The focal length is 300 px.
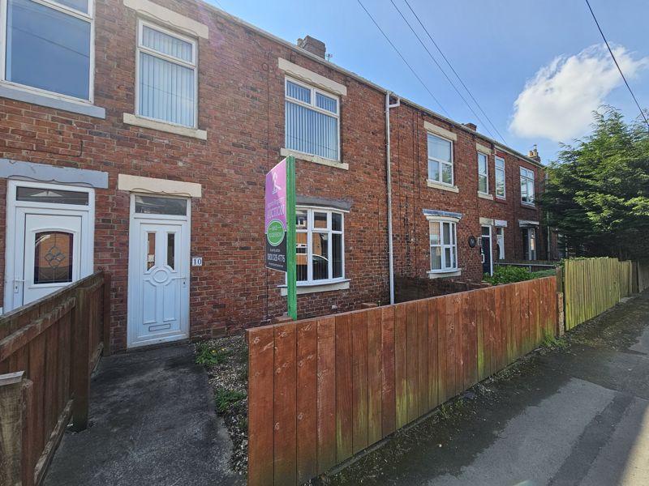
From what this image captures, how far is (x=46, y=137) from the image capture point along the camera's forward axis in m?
4.62

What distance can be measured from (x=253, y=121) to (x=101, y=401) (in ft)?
18.2

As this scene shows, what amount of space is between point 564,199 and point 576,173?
119 centimetres

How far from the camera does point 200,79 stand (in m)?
6.02

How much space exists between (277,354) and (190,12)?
687 centimetres

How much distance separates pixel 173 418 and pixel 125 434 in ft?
1.42

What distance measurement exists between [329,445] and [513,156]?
1696 cm

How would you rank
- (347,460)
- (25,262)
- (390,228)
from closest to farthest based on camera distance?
(347,460), (25,262), (390,228)

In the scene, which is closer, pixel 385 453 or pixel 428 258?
pixel 385 453

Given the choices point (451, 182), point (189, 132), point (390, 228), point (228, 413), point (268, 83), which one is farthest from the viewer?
point (451, 182)

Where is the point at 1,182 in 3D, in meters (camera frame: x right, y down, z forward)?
(-4.63, -0.86, 4.31)

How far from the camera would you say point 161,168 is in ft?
18.1

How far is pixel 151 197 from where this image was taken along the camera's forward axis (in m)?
5.50

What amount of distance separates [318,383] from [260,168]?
5.13 m

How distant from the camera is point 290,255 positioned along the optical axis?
2.69 meters

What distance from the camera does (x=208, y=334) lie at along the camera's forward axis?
5.85m

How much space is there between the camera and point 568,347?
5742mm

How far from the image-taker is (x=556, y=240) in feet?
59.0

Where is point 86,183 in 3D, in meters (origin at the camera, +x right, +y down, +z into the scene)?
(-3.85, -0.96, 4.87)

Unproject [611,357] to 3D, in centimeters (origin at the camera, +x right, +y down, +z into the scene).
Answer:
(503, 201, 529)

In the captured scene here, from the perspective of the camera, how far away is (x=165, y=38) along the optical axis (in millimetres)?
5801

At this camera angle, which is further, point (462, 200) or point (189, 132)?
point (462, 200)

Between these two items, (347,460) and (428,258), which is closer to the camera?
(347,460)
